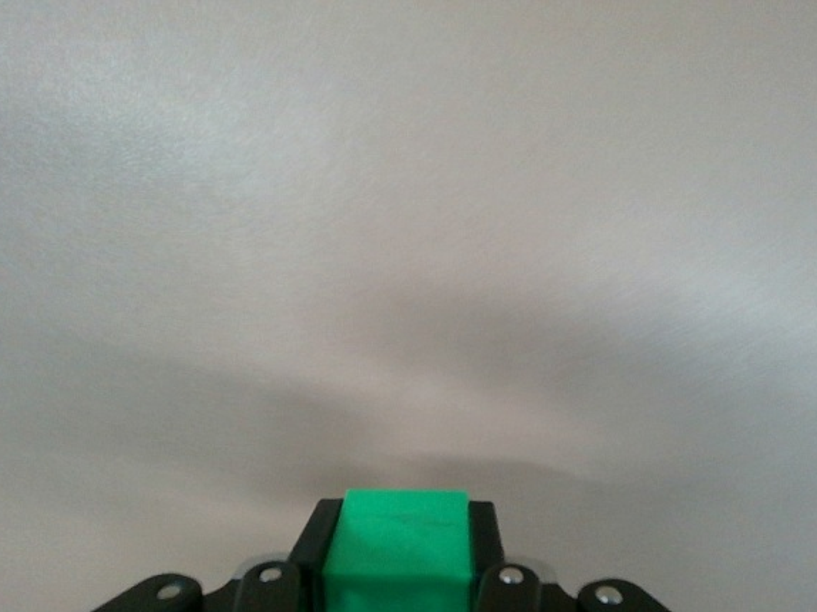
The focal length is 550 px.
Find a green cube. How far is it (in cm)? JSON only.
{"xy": [400, 571], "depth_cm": 12.1}
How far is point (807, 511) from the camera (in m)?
0.206
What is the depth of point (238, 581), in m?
0.120
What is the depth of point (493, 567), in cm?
12.1
